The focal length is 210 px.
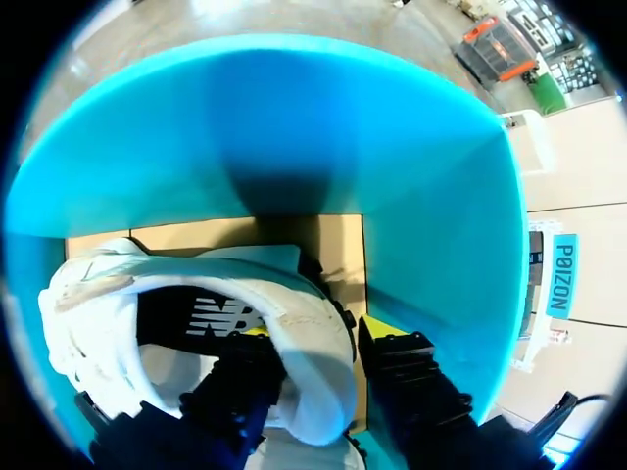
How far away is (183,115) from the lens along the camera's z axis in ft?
0.118

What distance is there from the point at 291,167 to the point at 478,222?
8.1 centimetres

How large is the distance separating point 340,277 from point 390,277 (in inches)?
1.83

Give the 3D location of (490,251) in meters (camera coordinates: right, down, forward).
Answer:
(0.064, 0.004, 0.063)

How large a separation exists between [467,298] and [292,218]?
13.3cm

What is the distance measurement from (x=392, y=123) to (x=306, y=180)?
5.2 centimetres

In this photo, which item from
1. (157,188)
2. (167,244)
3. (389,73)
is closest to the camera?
(389,73)

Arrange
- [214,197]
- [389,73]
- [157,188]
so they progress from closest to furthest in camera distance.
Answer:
[389,73], [157,188], [214,197]

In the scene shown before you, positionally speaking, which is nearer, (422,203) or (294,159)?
(294,159)

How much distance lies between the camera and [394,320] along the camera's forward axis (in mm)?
138

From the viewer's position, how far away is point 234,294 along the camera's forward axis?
0.244 ft

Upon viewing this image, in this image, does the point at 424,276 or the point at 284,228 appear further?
the point at 284,228

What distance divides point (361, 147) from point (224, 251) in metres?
0.117

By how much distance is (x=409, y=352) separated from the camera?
0.070m

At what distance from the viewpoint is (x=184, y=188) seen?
0.261ft

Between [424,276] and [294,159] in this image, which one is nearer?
[294,159]

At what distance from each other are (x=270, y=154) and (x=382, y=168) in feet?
0.162

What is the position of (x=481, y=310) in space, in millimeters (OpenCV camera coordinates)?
(66, 30, 66)

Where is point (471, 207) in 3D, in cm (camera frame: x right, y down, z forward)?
(6.0, -1.4, 7.0)

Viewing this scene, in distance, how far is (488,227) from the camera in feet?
0.206

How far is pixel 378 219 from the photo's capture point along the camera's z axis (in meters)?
0.151

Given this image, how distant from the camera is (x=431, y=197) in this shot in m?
0.094

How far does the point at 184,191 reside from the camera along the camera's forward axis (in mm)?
83
